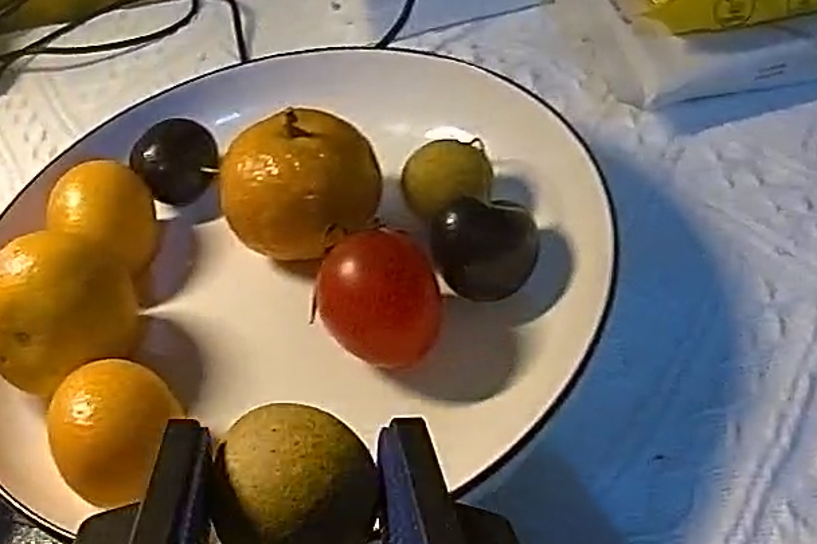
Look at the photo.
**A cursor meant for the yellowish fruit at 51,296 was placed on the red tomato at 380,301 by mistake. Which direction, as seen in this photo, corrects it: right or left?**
Left.

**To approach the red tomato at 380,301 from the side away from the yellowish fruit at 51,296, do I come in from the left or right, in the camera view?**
Right.

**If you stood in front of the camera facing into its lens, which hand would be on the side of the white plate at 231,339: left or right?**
Right.

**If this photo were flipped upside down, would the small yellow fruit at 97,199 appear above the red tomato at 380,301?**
No.

